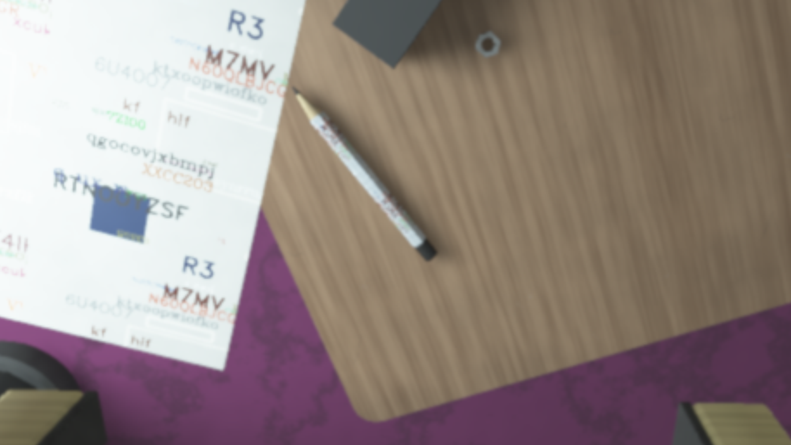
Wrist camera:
Should the jaws be shifted right to match up with the pencil?
A. Yes B. No
Answer: B. No
how to center the jaws on the nut? left or right, up or down, how much
A. left by 2.6 cm, down by 4.3 cm B. left by 2.6 cm, up by 4.3 cm C. right by 2.6 cm, up by 4.3 cm D. right by 2.6 cm, down by 4.3 cm
Answer: C. right by 2.6 cm, up by 4.3 cm
The sheet of paper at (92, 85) is on the left or the right of the end effector?
A. right B. left
Answer: B. left
